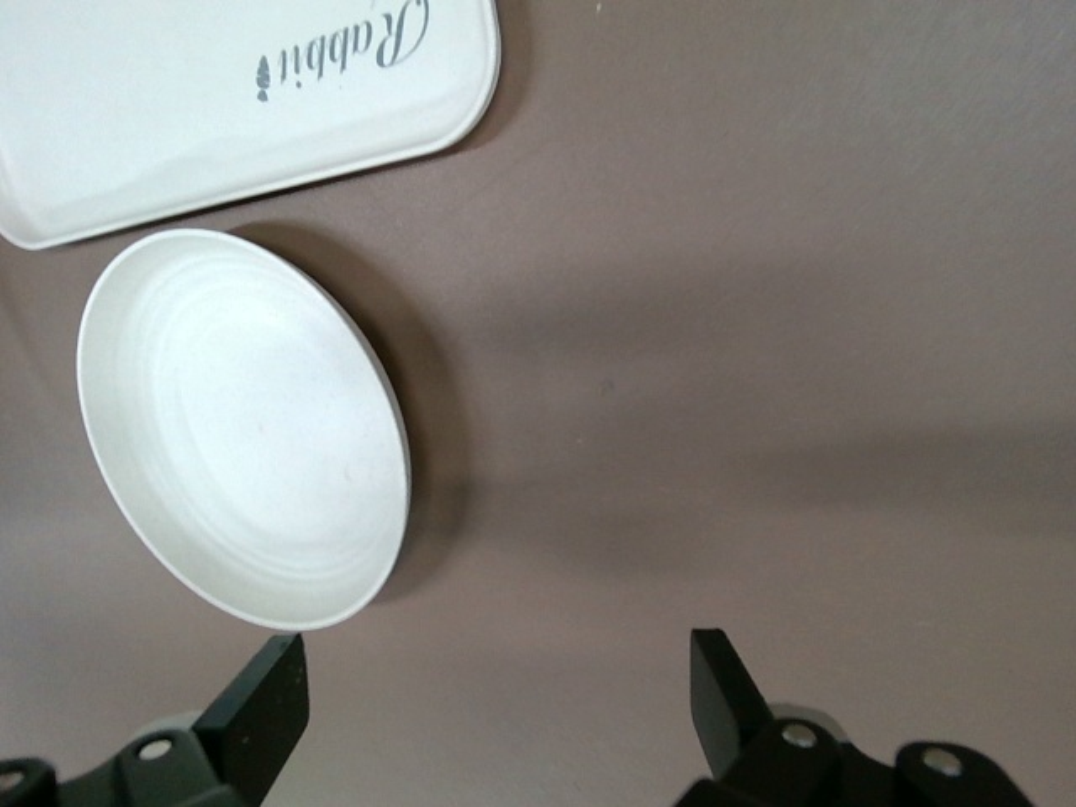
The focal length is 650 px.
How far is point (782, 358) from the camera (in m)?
0.222
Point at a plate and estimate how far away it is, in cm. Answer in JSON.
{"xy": [244, 424], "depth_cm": 32.4}
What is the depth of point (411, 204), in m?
0.259
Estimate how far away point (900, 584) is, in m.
0.230
